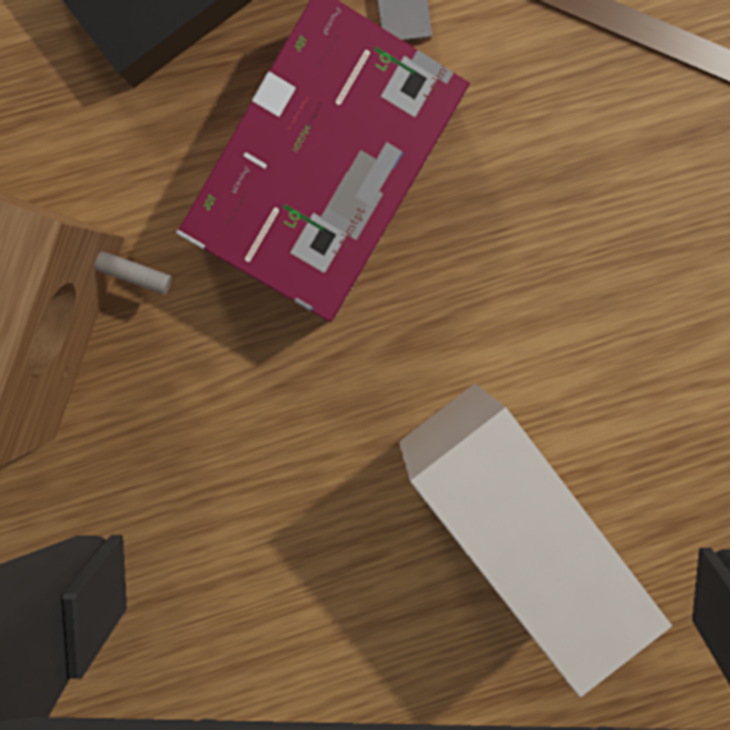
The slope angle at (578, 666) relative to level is 0 deg.
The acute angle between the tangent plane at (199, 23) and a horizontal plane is 89 deg.
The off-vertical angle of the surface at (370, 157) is 90 deg.
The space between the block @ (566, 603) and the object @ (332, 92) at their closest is 6.6cm.
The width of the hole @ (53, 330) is 4.1cm.
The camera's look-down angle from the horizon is 85 deg.
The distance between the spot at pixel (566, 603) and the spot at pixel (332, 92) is 22.7cm.
